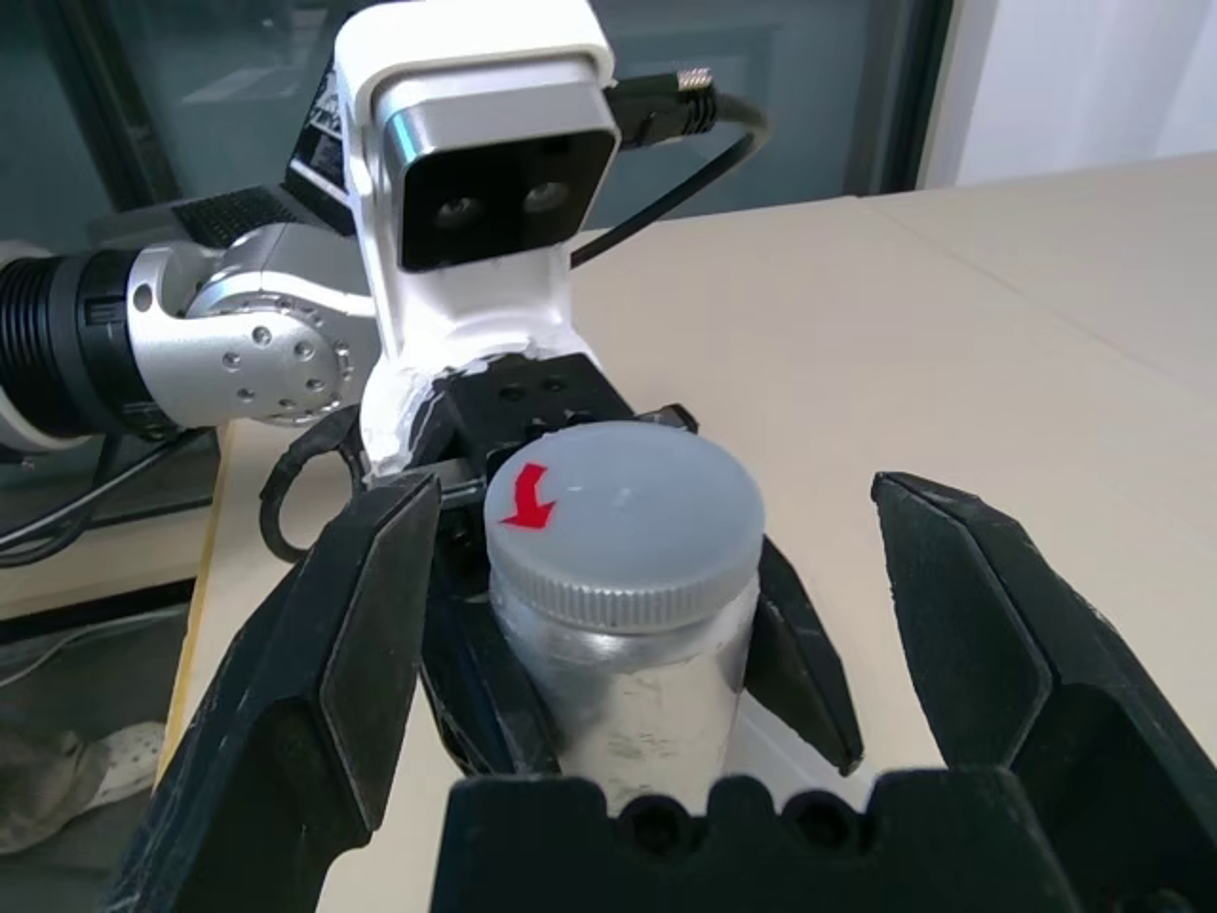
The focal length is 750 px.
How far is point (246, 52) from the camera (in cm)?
102.4
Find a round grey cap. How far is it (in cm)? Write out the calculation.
Location: (622, 524)
Edges: (485, 527), (763, 527)
Size in pixels = 763 − 485 = 278 px
True size ≈ 5.2 cm
Distance = focal length × true size ÷ size in pixels = 750 × 5.2 ÷ 278 = 14.0 cm
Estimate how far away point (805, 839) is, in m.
0.061
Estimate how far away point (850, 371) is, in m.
0.548
